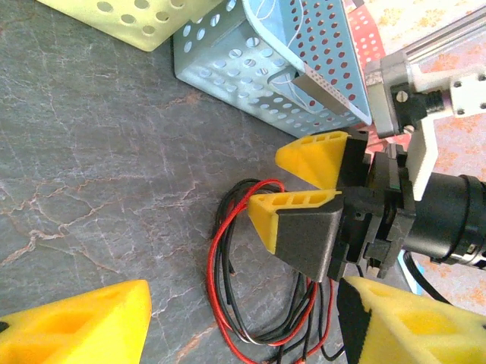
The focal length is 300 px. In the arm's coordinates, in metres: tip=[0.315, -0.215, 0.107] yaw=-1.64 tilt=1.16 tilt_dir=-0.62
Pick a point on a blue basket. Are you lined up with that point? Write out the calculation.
Blue basket: at (231, 53)
Spot straight below the gripper: (101, 304)
Offset right in the picture ≈ 0.032 m
Offset up in the picture ≈ 0.160 m
Picture right, in the arm's axes = (cos(yaw), sin(yaw)) = (cos(-1.64), sin(-1.64)) = (-0.069, -0.998)
Picture up, in the arm's axes = (-sin(yaw), cos(yaw)) = (0.998, -0.069)
Move = offset right × picture right + offset up × picture up = 0.032 × (-0.069, -0.998) + 0.160 × (0.998, -0.069) = (0.157, -0.043) m
Target = tip + move = (0.315, -0.215) + (0.157, -0.043) = (0.472, -0.258) m
Length of the move = √(0.157² + (-0.043)²) = 0.163 m
Lined up (within 0.02 m)? 0.163 ≥ 0.02, so no
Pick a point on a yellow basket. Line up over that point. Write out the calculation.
Yellow basket: at (142, 23)
Spot straight below the gripper: (101, 304)
Offset right in the picture ≈ -0.021 m (measured parallel to the ground, though from here the point appears right of the landing spot)
Offset up in the picture ≈ 0.163 m
Picture right, in the arm's axes = (cos(yaw), sin(yaw)) = (cos(-1.64), sin(-1.64)) = (-0.069, -0.998)
Picture up, in the arm's axes = (-sin(yaw), cos(yaw)) = (0.998, -0.069)
Move = offset right × picture right + offset up × picture up = -0.021 × (-0.069, -0.998) + 0.163 × (0.998, -0.069) = (0.164, 0.010) m
Target = tip + move = (0.315, -0.215) + (0.164, 0.010) = (0.479, -0.205) m
Length of the move = √(0.164² + 0.010²) = 0.164 m
Lined up already (within 0.02 m)? 0.164 ≥ 0.02, so no
